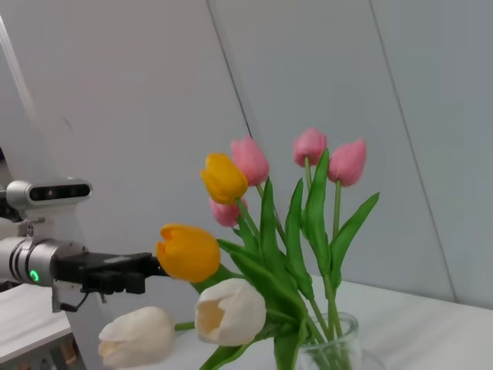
| the vase vs the pink bud near x=347, y=165 nearer | The vase. |
| gripper opening for the pink bud near x=347, y=165 | 1.2 inches. |
